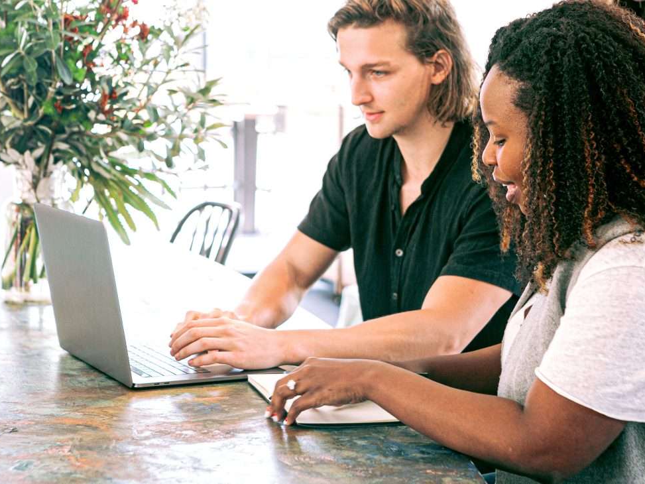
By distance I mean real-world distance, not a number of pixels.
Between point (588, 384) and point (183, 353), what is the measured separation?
637 millimetres

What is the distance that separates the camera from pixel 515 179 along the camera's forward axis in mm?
1065

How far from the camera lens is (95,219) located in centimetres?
117

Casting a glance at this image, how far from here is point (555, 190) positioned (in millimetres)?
989

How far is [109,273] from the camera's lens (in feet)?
3.88

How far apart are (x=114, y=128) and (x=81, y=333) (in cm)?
54

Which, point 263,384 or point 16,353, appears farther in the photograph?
point 16,353

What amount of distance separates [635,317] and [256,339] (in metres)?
0.61

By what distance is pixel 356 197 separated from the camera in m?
1.89

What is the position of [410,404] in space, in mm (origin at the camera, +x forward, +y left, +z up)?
(1007, -103, -191)

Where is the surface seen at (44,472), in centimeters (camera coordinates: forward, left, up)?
(91, 29, -24)

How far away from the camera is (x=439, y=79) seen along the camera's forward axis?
69.8 inches

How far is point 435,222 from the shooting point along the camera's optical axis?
5.62ft

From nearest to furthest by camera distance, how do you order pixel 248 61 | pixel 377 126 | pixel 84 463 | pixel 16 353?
1. pixel 84 463
2. pixel 16 353
3. pixel 377 126
4. pixel 248 61

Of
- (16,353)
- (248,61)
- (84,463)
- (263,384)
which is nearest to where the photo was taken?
(84,463)

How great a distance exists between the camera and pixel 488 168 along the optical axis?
132 cm

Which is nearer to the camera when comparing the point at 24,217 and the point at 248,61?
the point at 24,217

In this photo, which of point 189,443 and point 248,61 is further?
point 248,61

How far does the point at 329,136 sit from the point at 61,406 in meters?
4.20

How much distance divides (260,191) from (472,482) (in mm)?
4956

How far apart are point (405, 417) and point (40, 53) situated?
105 cm

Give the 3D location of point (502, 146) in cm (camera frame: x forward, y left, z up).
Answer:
(106, -22, 12)

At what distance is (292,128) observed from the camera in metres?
5.57
